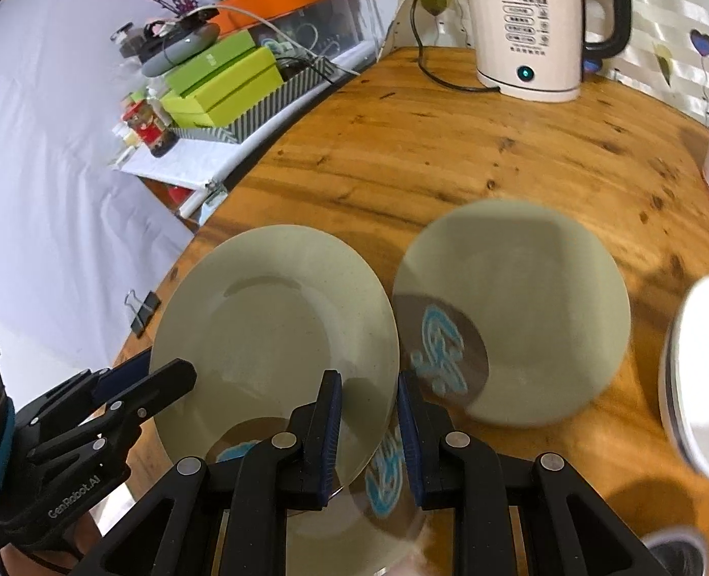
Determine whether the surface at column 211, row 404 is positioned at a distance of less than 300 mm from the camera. yes
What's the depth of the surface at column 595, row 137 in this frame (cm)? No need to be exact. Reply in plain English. In camera coordinates, the surface at column 595, row 137 has a depth of 22 cm.
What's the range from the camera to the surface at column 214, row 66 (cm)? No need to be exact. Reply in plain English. Looking through the camera, the surface at column 214, row 66 is about 36 cm away.
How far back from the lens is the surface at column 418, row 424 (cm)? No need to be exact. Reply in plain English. In camera coordinates, the surface at column 418, row 424 has a depth of 8 cm.
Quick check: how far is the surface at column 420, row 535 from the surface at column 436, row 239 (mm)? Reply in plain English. A string stretched from the surface at column 420, row 535 to the surface at column 436, row 239 would measure 183 mm.
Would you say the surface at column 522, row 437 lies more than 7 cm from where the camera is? yes
